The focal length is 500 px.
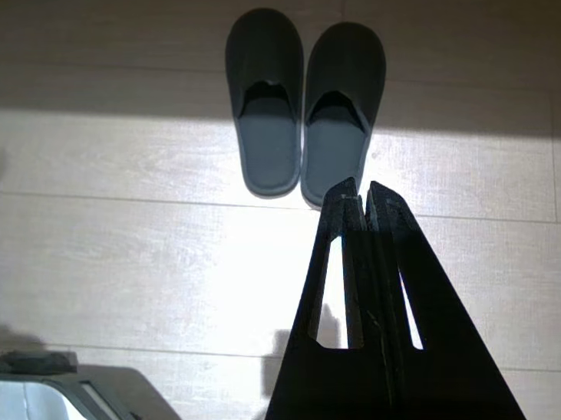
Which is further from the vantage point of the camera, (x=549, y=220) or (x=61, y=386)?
(x=549, y=220)

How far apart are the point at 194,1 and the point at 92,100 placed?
0.21m

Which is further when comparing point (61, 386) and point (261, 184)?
point (261, 184)

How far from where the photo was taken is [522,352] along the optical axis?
606 mm

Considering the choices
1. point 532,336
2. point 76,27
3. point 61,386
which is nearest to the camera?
point 61,386

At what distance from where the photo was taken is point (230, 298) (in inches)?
25.64

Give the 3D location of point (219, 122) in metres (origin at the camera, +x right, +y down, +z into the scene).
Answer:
(-0.084, -0.123, 0.706)

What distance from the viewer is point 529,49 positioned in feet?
2.28

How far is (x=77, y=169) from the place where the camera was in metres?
0.71

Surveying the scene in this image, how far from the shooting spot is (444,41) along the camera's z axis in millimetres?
707

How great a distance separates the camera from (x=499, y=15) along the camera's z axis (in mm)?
710

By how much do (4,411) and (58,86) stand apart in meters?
0.48

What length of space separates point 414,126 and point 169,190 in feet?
1.15

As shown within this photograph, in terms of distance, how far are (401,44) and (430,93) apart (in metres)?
0.09

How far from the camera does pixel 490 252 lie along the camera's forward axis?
2.089 feet

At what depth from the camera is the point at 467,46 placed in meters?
0.70

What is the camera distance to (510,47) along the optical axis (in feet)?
2.29

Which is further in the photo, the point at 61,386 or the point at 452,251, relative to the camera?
the point at 452,251

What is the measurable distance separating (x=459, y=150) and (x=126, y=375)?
20.89 inches

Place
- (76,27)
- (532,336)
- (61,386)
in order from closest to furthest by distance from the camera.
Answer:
(61,386) < (532,336) < (76,27)

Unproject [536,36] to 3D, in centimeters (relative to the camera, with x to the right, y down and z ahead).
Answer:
(37.7, -25.7, 69.8)

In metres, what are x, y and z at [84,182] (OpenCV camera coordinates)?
(-0.265, -0.037, 0.701)

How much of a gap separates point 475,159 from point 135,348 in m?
0.52
